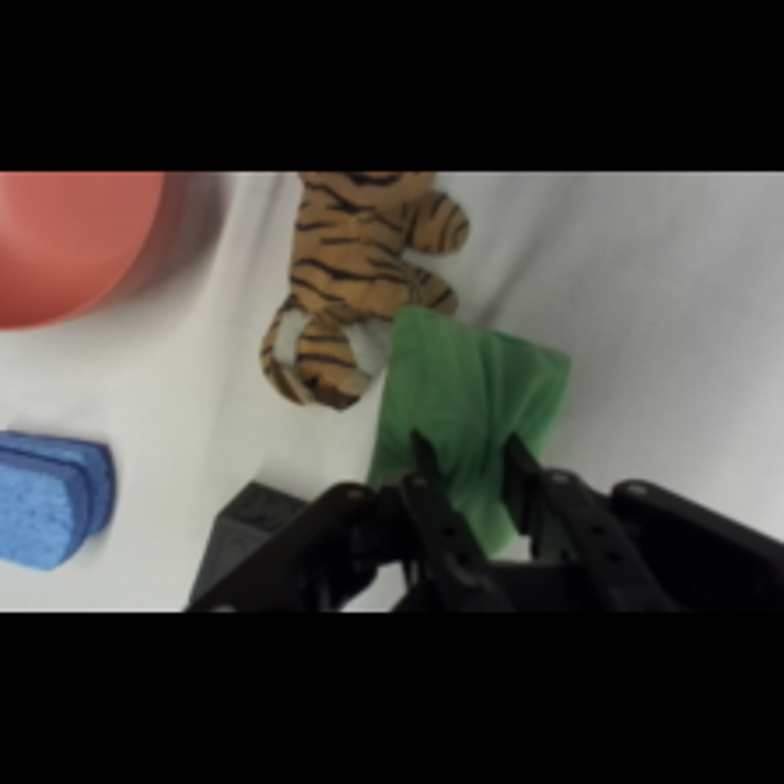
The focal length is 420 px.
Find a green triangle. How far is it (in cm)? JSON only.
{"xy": [470, 421], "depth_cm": 14.8}
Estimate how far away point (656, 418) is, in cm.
25.3
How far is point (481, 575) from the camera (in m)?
0.077
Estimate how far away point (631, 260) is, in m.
0.240
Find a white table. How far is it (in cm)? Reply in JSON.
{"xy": [684, 299], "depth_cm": 24.1}
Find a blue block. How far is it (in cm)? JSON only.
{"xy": [54, 498], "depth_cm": 24.1}
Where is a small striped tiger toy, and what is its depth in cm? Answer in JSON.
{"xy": [358, 281], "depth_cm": 19.0}
